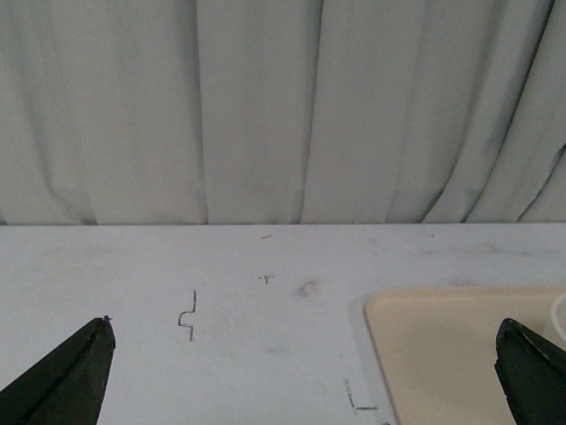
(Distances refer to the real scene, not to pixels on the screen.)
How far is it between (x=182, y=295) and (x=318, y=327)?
14.6 cm

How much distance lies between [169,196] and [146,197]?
0.094 feet

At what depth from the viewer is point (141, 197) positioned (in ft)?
1.829

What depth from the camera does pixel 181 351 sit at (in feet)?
1.376

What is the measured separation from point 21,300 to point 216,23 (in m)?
0.344

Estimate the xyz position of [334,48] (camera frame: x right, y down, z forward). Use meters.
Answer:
(0.050, -0.160, 0.457)

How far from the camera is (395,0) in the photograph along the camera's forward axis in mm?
442

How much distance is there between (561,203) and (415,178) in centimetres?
20.5

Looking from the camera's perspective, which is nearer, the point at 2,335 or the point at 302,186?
the point at 2,335

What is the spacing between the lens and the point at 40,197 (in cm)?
54.6

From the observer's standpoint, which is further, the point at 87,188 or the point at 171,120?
the point at 87,188

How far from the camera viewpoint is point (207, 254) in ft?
1.800

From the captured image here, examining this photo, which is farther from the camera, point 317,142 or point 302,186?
point 302,186

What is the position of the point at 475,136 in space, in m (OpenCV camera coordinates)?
(0.219, -0.086, 0.543)

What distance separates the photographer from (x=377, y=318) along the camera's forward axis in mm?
468

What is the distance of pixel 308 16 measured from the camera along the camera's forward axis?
1.448 ft

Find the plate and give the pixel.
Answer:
[440,385]

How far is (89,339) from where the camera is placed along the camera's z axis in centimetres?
8.6
